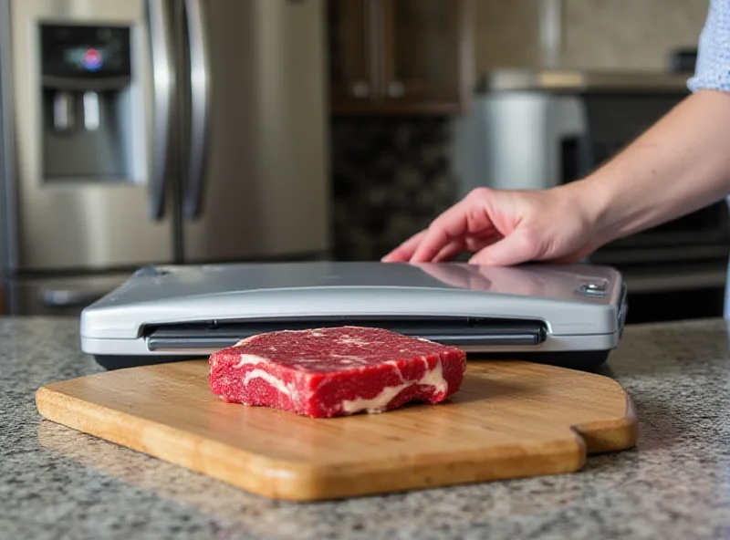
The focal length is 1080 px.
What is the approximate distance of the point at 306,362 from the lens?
0.73m

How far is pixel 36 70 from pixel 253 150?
58 cm

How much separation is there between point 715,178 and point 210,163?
5.91ft

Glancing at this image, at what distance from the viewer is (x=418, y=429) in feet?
2.23

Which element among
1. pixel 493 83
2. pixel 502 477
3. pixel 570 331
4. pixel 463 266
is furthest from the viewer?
pixel 493 83

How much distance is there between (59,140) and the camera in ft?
8.99

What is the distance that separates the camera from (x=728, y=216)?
123 inches

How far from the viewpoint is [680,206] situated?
1.24m

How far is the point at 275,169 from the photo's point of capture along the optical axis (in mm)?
2908

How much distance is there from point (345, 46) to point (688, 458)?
276 cm

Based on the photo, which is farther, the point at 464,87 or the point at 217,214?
the point at 464,87

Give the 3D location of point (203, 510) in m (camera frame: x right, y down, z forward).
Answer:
(-0.09, 0.13, 0.58)

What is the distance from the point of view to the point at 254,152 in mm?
2867

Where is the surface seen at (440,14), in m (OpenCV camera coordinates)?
(0.24, -0.82, 3.46)

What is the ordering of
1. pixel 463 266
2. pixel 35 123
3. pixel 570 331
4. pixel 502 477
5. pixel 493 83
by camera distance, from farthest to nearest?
pixel 493 83
pixel 35 123
pixel 463 266
pixel 570 331
pixel 502 477

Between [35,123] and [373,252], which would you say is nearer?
[35,123]

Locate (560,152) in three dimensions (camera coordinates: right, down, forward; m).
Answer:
(0.56, -0.33, 3.08)

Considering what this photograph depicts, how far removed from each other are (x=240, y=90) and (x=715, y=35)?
5.84 feet

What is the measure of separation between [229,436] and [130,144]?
2.21m

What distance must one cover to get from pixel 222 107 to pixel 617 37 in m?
1.79

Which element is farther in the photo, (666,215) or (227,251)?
(227,251)

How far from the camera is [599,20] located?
12.9ft

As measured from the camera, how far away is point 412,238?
1303mm
